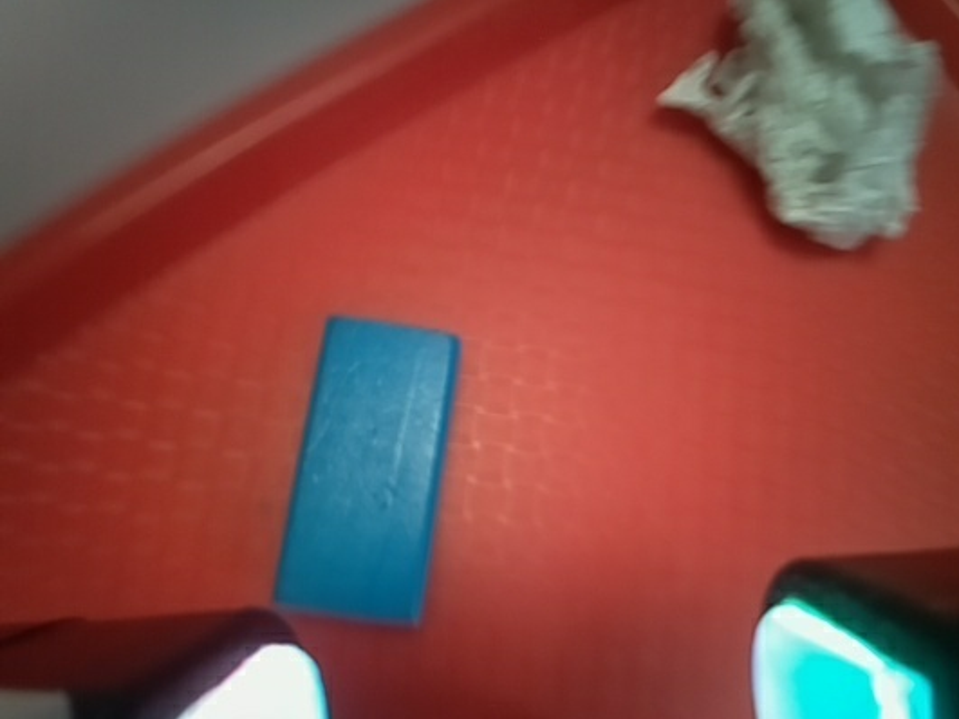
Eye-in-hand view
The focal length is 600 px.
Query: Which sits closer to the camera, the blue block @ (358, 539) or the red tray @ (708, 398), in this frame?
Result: The blue block is closer.
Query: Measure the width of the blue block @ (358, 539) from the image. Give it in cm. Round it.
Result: My estimate is 3 centimetres.
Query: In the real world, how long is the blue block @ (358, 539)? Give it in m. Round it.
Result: 0.06 metres or so.
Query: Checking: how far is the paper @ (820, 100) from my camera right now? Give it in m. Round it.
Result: Estimated at 0.15 metres.
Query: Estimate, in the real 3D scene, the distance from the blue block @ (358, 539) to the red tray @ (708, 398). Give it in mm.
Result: roughly 93 millimetres
